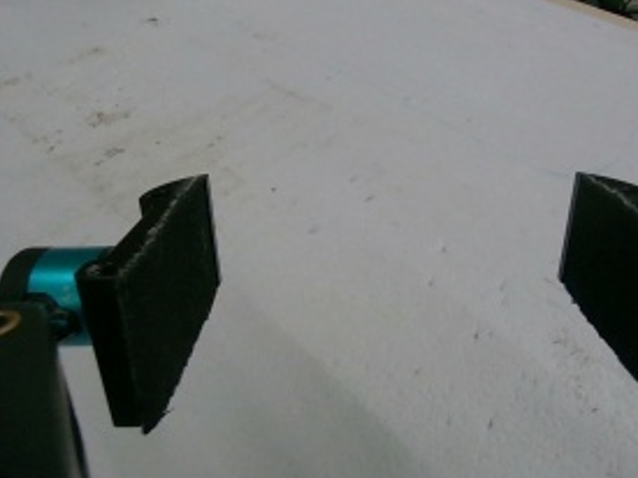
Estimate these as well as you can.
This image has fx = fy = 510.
Operator: Guess how far the surface at (518, 302) is from the lens. Measure in cm.
Robot: 19.2 centimeters
Operator: Nearer to camera: the surface at (388, 319), or the surface at (247, 163)?
Robot: the surface at (388, 319)
Operator: depth from camera for the surface at (539, 221)
Measure in cm.
Robot: 22.2 centimeters
Operator: How far is the surface at (26, 154) located from the surface at (518, 302)? Measure in cm.
Robot: 23.5 centimeters
Operator: need distance the surface at (247, 163) to the surface at (119, 151)
Measure in cm.
Robot: 6.3 centimeters
Operator: Distance of the surface at (26, 154) from the lens? Measure in cm.
Robot: 25.0 centimeters
Operator: What's the z-distance of the surface at (119, 151) from the camera? Measure in cm.
Robot: 25.2 centimeters
